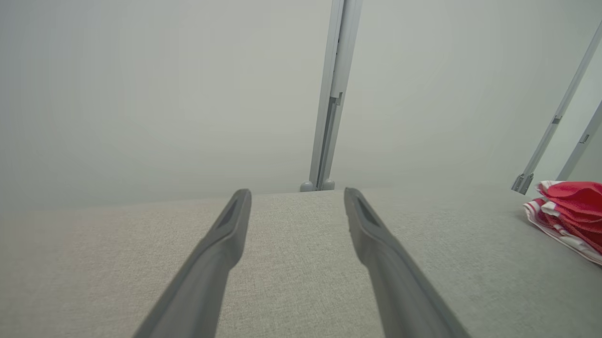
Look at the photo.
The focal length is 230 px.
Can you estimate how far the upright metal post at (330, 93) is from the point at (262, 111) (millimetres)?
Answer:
189 millimetres
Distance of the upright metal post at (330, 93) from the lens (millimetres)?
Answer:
640 millimetres
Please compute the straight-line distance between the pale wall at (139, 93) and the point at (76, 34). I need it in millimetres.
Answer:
137 millimetres
